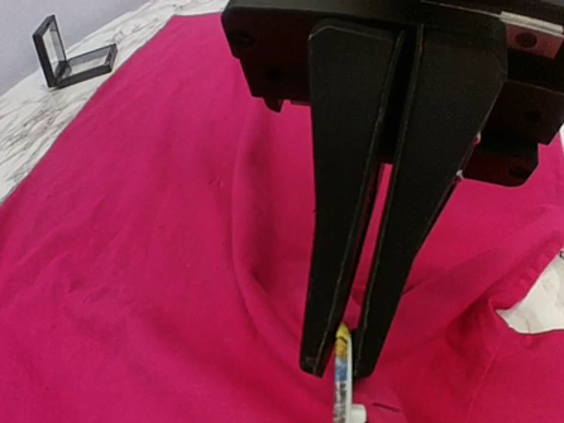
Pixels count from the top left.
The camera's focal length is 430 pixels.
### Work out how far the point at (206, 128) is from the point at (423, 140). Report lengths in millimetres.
around 267 mm

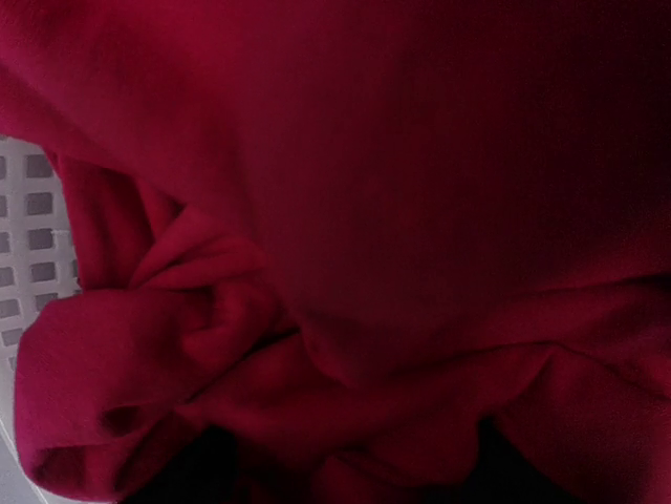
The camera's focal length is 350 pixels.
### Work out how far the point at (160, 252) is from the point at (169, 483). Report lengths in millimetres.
around 54 mm

